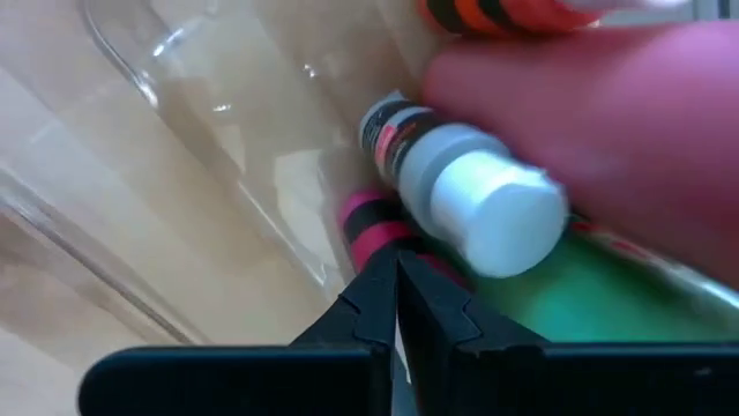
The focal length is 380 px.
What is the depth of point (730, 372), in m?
0.034
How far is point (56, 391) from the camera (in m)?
0.187
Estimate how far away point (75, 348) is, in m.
0.181
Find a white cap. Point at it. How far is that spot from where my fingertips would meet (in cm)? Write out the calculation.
Where the fingertips would meet: at (403, 268), depth ≈ 10.9 cm
White cap: at (499, 203), depth ≈ 8.8 cm
Ahead = object depth − fingertip depth = 8.8 − 10.9 = -2.1 cm
Right of the fingertips ≈ 2.1 cm
Down from the fingertips ≈ -1.9 cm
Distance = √(ahead² + right² + down²) = √((-2.1)² + 2.1² + (-1.9)²) = 3.5 cm
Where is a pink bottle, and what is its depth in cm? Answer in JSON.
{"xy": [606, 103], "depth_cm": 8.1}
